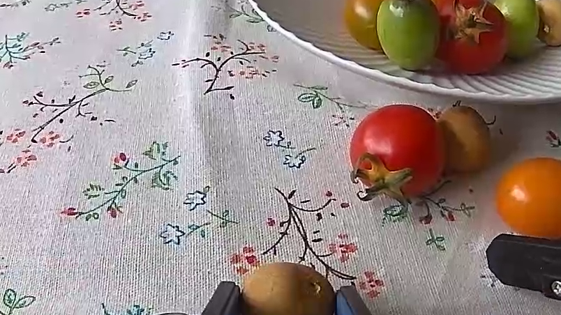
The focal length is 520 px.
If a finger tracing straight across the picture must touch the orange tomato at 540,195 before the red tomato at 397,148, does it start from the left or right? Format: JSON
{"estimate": "right"}
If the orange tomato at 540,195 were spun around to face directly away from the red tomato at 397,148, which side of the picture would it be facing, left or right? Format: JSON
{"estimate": "right"}
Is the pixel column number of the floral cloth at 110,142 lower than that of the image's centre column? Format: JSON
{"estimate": "yes"}
